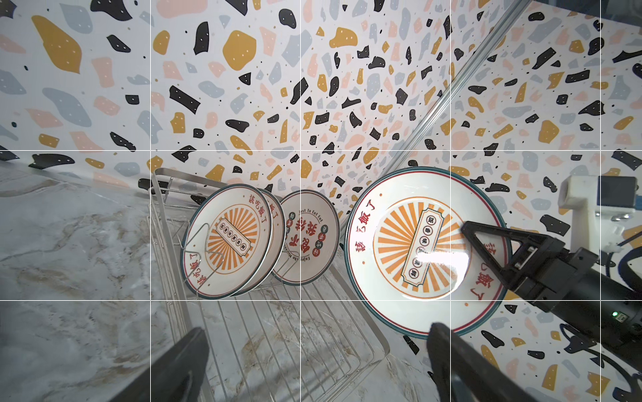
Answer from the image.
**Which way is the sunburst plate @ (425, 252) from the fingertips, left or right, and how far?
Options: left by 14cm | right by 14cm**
right by 14cm

